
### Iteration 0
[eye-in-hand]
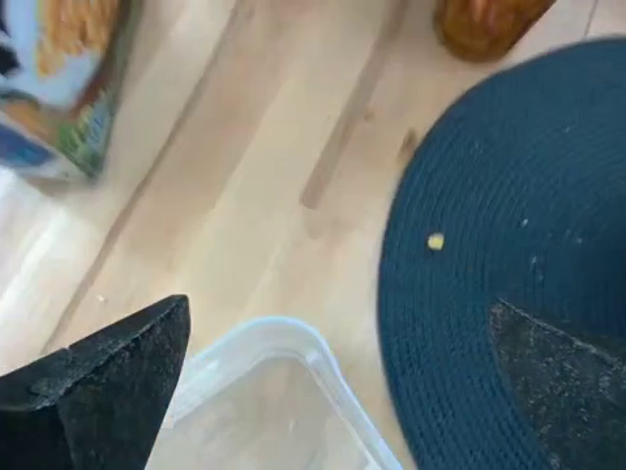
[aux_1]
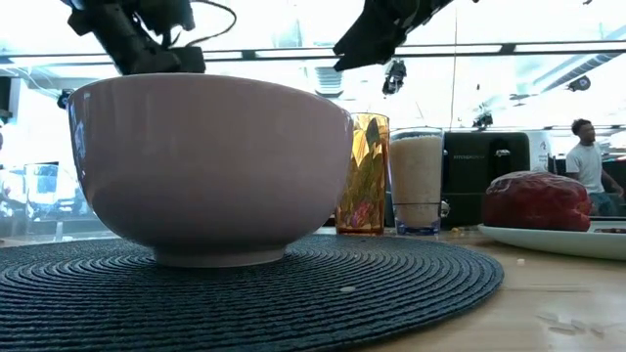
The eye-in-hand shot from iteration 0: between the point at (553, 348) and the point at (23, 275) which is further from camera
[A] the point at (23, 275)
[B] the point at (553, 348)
A

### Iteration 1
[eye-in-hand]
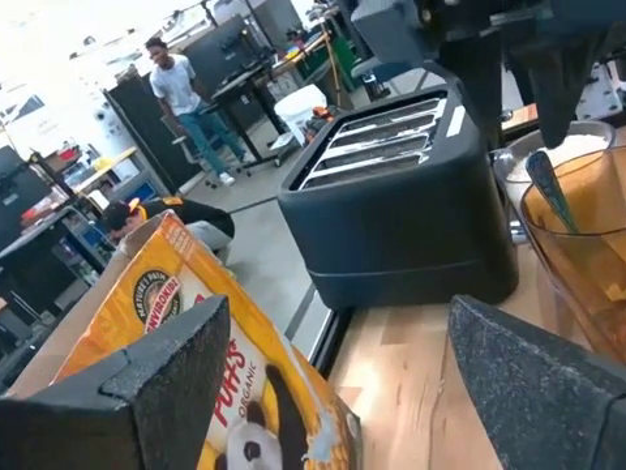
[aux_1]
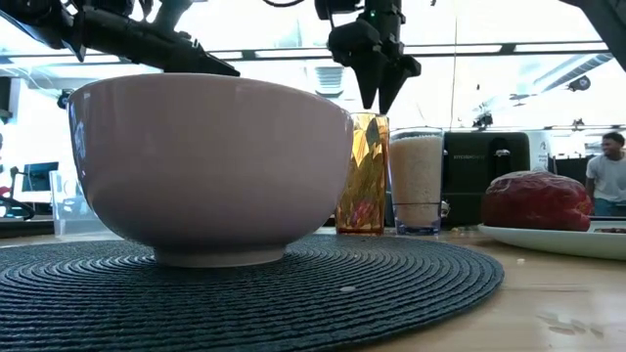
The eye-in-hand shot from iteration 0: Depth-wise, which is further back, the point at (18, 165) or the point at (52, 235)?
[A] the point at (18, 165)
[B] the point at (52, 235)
B
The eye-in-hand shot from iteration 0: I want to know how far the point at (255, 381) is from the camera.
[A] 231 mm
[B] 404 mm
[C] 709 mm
A
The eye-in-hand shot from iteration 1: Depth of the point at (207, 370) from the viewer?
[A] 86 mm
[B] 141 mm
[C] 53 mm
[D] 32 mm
A
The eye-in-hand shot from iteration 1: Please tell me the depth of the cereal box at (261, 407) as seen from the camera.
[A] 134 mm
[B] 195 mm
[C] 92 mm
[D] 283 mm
D
